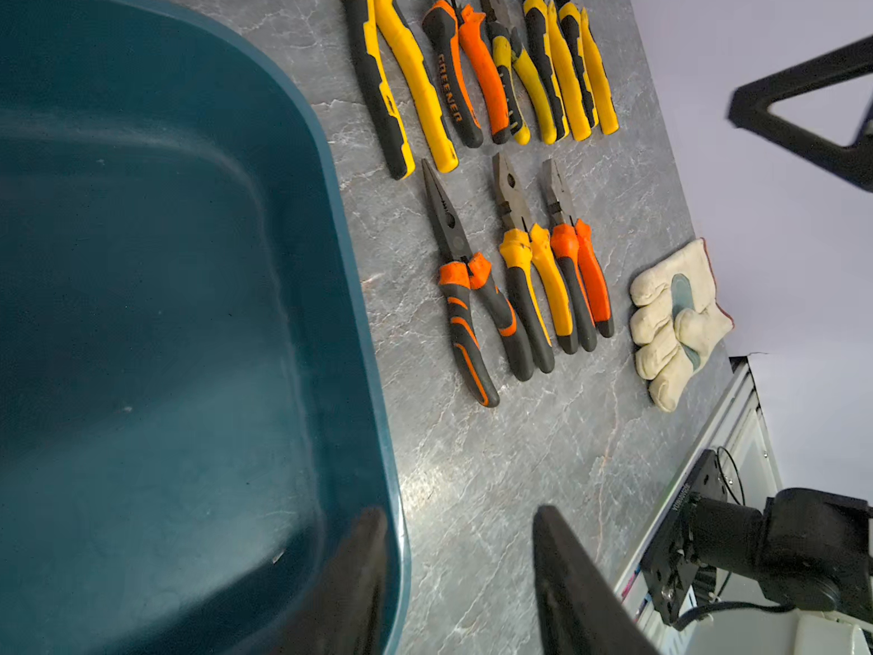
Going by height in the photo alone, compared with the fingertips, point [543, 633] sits lower.
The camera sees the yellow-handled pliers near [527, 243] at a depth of 29 cm.
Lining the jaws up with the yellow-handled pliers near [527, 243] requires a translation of 6 cm right and 0 cm up.
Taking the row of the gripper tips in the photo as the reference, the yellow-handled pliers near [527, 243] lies above it.
